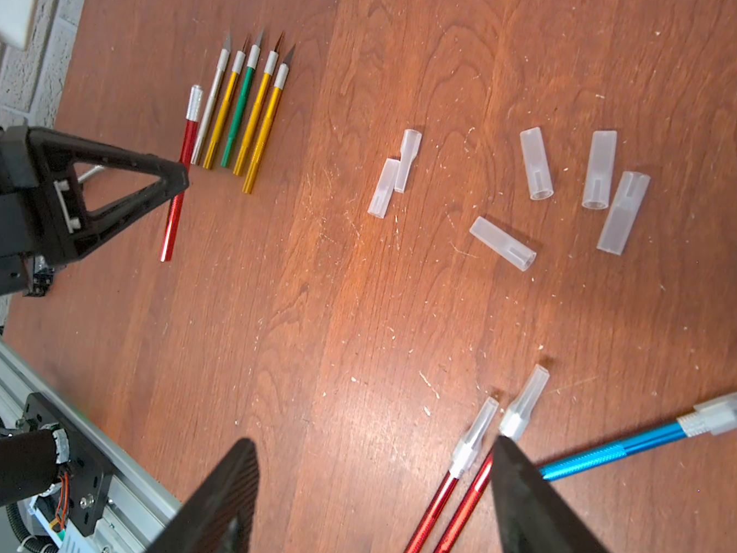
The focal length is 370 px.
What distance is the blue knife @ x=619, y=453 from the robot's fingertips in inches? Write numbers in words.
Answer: six inches
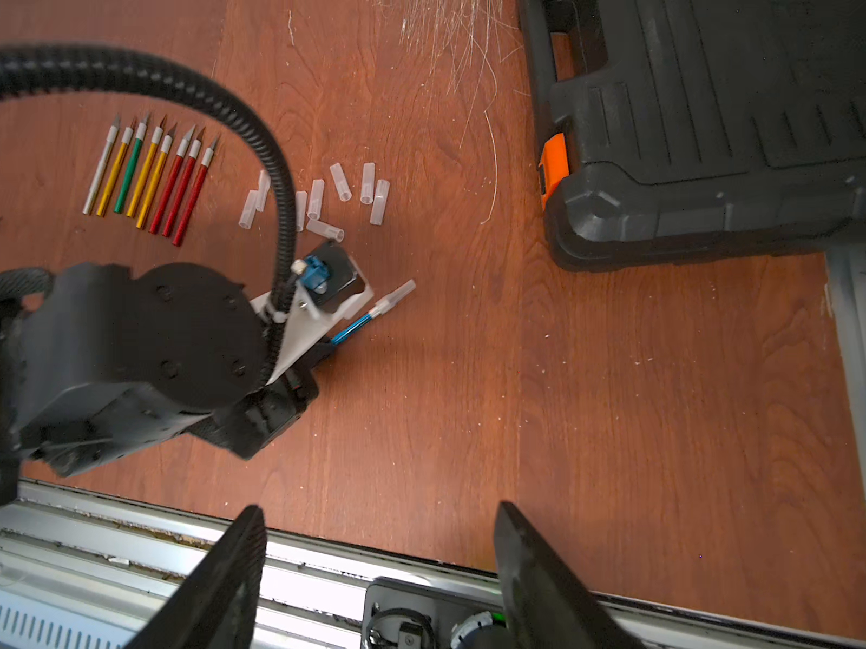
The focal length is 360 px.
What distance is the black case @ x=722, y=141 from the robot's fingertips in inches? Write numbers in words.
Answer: twelve inches
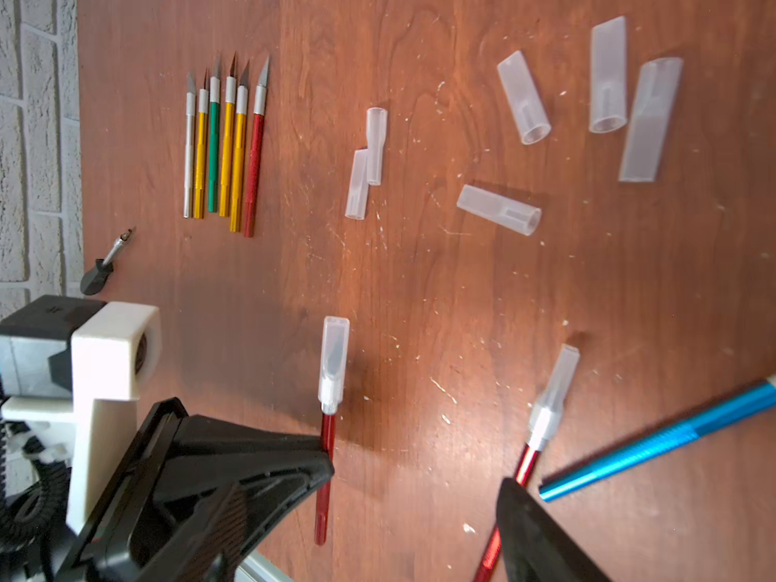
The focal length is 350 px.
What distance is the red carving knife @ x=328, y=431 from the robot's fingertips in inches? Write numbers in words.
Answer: four inches
